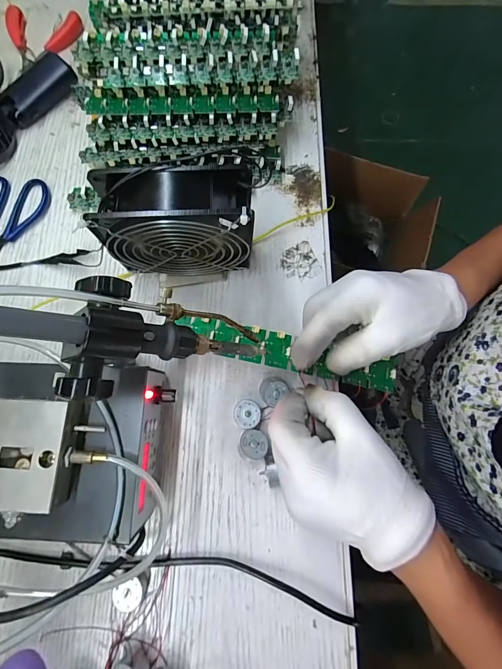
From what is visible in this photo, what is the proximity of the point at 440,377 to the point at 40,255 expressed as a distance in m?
0.40

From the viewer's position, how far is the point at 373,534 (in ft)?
0.79

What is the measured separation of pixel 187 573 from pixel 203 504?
4.9 cm

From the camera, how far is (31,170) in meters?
0.35

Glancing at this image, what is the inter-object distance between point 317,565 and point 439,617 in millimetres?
83

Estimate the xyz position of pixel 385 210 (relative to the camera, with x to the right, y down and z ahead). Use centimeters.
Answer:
(35.9, -34.9, 91.0)

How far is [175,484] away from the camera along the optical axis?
315mm

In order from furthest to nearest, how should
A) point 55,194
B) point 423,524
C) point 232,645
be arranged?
1. point 55,194
2. point 232,645
3. point 423,524

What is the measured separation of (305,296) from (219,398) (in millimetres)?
127

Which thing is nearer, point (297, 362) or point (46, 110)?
point (297, 362)

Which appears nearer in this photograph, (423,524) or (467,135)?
(423,524)

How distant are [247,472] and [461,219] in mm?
1308

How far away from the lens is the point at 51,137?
0.36 metres

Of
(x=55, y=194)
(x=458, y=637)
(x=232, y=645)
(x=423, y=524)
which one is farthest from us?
(x=55, y=194)

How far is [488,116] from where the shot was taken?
1223 millimetres

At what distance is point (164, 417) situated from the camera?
0.33m

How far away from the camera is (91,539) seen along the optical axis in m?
0.24

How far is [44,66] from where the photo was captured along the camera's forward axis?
0.34 meters

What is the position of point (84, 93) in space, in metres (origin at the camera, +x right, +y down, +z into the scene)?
(-0.175, -0.255, 0.311)

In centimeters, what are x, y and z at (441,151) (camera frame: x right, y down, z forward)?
(68.6, -68.1, 119.7)

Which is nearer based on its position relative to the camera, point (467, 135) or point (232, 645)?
point (232, 645)

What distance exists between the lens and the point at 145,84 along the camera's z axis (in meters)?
0.30

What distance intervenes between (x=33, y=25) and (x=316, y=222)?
0.47 meters
